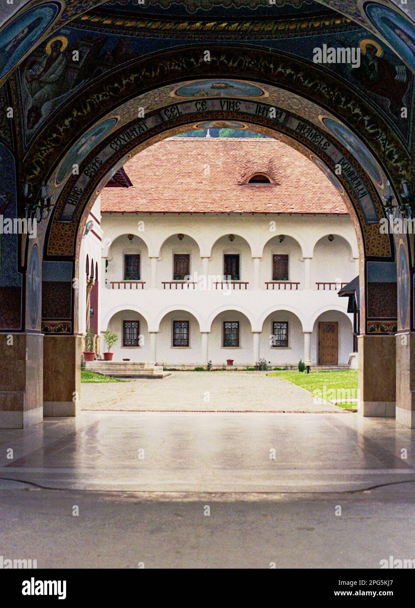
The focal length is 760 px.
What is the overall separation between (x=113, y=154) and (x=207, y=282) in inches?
973

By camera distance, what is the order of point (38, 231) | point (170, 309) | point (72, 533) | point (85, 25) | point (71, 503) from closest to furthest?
point (72, 533) < point (71, 503) < point (85, 25) < point (38, 231) < point (170, 309)

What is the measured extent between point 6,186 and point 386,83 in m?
6.39

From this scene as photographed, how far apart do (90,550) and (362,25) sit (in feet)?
23.3

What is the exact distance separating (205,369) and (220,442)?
27.0 m

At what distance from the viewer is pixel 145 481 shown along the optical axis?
8242mm

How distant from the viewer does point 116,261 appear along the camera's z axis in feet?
131

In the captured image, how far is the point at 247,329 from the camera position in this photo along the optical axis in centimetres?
4012

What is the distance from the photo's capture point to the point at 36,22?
8.55m

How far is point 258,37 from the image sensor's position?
11672 millimetres

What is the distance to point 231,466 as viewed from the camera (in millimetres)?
9211

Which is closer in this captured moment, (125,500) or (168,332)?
(125,500)

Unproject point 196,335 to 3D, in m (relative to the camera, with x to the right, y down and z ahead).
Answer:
(-0.59, 1.67, 40.06)

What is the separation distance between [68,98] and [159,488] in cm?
729

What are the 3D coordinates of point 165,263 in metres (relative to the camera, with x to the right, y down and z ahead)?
(-2.20, -2.13, 39.97)

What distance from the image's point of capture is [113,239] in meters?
39.1

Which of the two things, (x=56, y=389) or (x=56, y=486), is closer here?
(x=56, y=486)

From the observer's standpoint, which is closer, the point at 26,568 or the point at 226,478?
the point at 26,568

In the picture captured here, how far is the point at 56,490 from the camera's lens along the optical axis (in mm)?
7766

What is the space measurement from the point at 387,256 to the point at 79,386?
21.3 feet

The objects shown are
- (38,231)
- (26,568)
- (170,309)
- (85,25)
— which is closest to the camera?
(26,568)

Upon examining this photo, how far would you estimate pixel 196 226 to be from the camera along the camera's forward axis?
38.6 m

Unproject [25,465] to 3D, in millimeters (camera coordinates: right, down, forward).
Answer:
(-2205, 1951, 9203)
